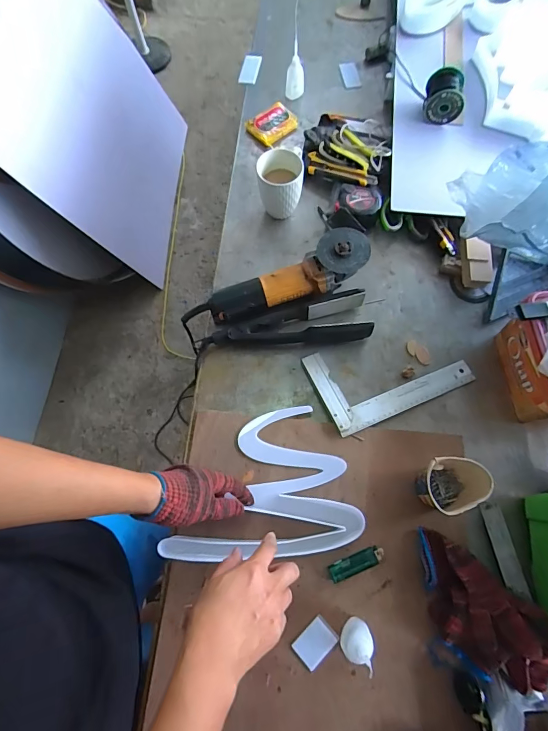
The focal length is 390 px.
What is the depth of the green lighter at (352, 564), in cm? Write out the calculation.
Endpoints: (328, 576), (383, 551)
Real span ≈ 8.6 cm
Span in the image = √((383 - 328)² + (576 - 551)²) = 60 px
Depth = focal length · real span / span in the image = 390 · 8.6 / 60 = 55.9 cm
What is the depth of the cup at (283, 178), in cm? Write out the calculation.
Endpoints: (279, 146), (279, 220)
Real span ≈ 13.9 cm
Span in the image = 220 - 146 = 74 px
Depth = focal length · real span / span in the image = 390 · 13.9 / 74 = 73.3 cm
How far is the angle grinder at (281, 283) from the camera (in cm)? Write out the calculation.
Endpoints: (185, 324), (358, 230)
Real span ≈ 33.8 cm
Span in the image = √((358 - 185)² + (324 - 230)²) = 197 px
Depth = focal length · real span / span in the image = 390 · 33.8 / 197 = 66.9 cm
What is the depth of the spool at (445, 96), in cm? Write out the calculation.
Endpoints: (443, 66), (443, 125)
Real span ≈ 11.5 cm
Span in the image = 125 - 66 = 59 px
Depth = focal length · real span / span in the image = 390 · 11.5 / 59 = 76.0 cm
